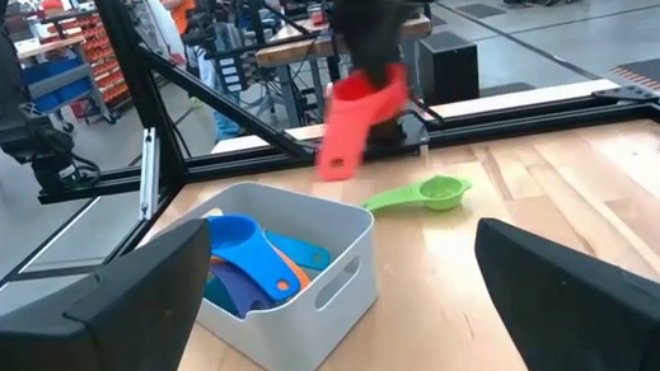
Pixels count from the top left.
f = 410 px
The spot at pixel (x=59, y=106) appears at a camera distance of 3.582 metres.
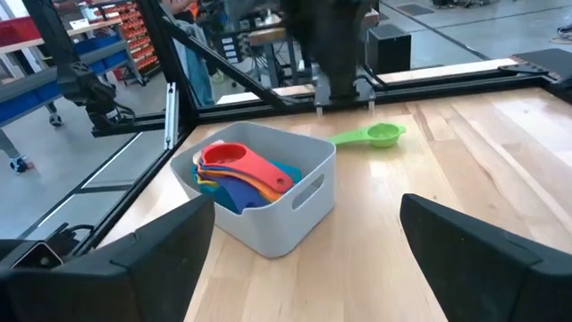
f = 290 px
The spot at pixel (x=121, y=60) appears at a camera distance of 3.884 metres.
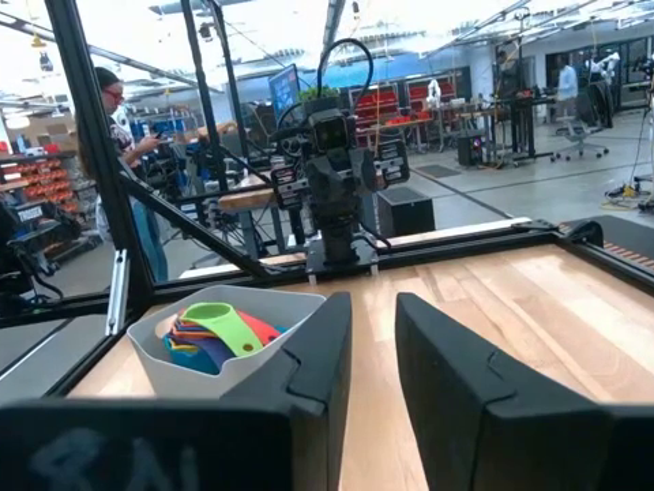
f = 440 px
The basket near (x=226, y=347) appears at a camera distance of 0.435 metres.
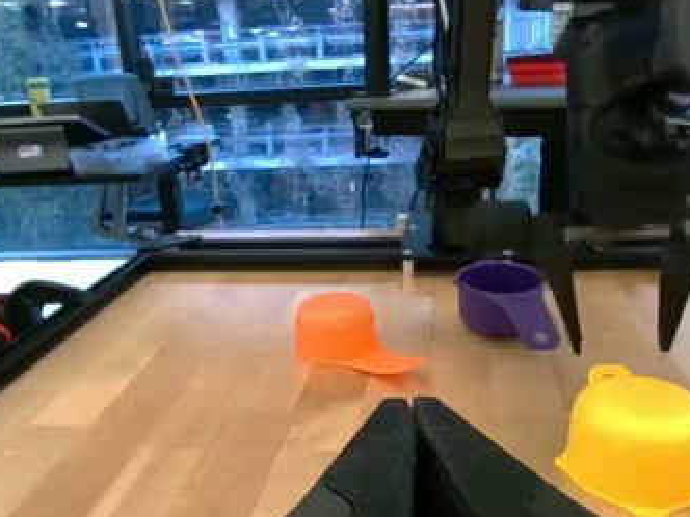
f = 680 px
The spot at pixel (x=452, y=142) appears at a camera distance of 0.688 metres.
